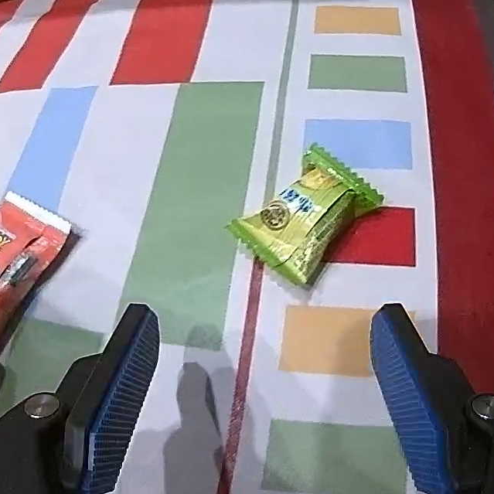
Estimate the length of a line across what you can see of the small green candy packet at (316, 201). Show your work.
True size ≈ 4.1 cm
Endpoints: (263, 262), (346, 167)
Size in the image = sqrt((346 - 263)^2 + (262 - 167)^2) = 126 px
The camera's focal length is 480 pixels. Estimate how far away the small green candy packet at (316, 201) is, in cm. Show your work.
Distance = focal length * true size / size in the image = 480 * 4.1 / 126 = 15.6 cm
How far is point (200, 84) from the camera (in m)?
0.20
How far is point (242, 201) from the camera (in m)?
0.17
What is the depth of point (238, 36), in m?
0.22
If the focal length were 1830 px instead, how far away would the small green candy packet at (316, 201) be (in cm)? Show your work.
Distance = focal length * true size / size in the image = 1830 * 4.1 / 126 = 59.5 cm
